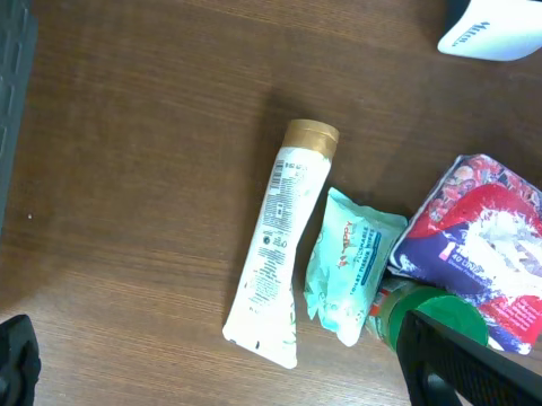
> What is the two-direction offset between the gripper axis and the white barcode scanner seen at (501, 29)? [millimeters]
right 249 millimeters, up 70 millimeters
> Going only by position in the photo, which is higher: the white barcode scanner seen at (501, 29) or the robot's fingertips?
the white barcode scanner seen at (501, 29)
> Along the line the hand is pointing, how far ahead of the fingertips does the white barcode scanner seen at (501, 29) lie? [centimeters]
28.5 centimeters
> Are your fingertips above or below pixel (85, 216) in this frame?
below
